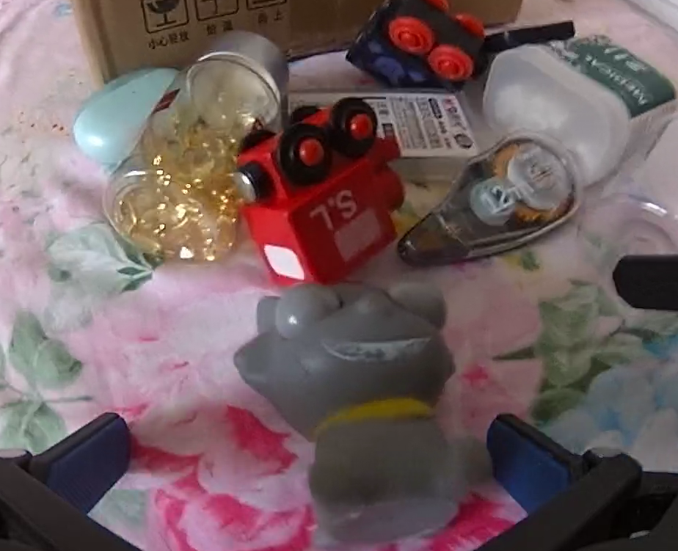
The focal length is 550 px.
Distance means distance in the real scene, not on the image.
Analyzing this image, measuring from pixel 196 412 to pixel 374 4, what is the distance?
0.724 feet

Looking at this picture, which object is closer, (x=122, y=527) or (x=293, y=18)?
(x=122, y=527)

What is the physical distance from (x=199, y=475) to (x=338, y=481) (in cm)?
5.3

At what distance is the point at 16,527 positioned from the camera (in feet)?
0.23

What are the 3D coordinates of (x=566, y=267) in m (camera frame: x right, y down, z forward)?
(0.087, -0.003, 0.196)

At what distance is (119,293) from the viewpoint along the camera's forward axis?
180mm

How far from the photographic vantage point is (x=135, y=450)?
144mm

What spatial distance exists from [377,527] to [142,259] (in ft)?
0.41

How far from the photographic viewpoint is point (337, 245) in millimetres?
165

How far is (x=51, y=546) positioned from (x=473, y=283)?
15.8cm

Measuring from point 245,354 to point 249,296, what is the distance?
0.04m

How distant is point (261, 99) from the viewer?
0.20 meters

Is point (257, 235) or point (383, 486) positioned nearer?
point (383, 486)

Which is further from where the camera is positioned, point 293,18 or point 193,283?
point 293,18

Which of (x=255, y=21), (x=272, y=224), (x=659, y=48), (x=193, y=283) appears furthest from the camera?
(x=659, y=48)

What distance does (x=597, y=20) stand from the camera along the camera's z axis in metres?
0.34

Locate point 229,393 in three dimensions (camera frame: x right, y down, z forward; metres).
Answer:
(-0.033, 0.035, 0.159)

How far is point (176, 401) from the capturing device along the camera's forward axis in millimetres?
156

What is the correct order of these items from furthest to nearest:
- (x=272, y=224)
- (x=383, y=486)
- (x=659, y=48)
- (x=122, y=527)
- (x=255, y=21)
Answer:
1. (x=659, y=48)
2. (x=255, y=21)
3. (x=272, y=224)
4. (x=122, y=527)
5. (x=383, y=486)

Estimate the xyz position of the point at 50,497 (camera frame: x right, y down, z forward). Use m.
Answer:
(-0.046, 0.035, 0.073)

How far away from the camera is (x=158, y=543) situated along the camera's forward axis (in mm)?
129

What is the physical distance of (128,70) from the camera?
0.23 metres

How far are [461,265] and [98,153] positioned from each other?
0.15 m
